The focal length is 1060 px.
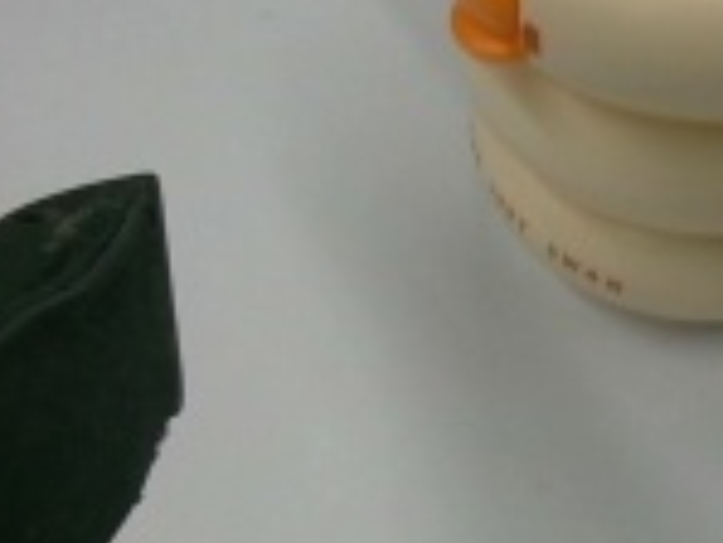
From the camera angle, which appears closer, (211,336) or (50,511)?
(50,511)

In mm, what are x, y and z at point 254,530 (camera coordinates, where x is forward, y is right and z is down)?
(216, -19, 49)

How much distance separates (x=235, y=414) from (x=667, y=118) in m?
0.113

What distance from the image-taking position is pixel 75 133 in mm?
282

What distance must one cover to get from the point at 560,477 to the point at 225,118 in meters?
0.126

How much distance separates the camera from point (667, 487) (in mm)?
201

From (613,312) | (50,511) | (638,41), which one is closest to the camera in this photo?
(50,511)

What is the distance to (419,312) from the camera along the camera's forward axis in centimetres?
23.3

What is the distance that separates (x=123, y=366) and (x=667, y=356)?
0.501 ft

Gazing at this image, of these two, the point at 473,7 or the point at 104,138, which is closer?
the point at 473,7

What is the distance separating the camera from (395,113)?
0.264m

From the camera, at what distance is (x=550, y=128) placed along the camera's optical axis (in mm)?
178

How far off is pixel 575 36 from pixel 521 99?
3.1cm

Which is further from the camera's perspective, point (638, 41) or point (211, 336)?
point (211, 336)

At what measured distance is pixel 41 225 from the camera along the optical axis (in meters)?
0.086

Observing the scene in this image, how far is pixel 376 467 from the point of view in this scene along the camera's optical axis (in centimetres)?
21.7

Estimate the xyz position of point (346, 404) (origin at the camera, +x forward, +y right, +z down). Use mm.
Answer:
(225, -2, 27)

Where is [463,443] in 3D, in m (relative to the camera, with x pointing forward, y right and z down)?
(0.215, 0.021, 0.034)

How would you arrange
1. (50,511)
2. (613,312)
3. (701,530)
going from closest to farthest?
1. (50,511)
2. (701,530)
3. (613,312)

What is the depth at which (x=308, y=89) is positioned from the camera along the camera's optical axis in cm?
27.4

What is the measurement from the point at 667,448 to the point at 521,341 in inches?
1.50

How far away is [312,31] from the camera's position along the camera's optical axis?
285 mm

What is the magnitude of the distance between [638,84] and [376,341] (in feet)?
0.319
